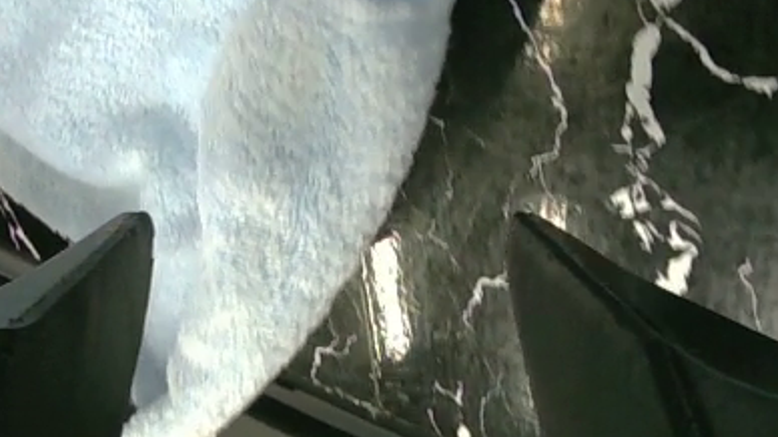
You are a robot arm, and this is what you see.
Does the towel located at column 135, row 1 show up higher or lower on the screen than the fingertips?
higher

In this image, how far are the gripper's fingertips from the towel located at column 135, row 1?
91 mm

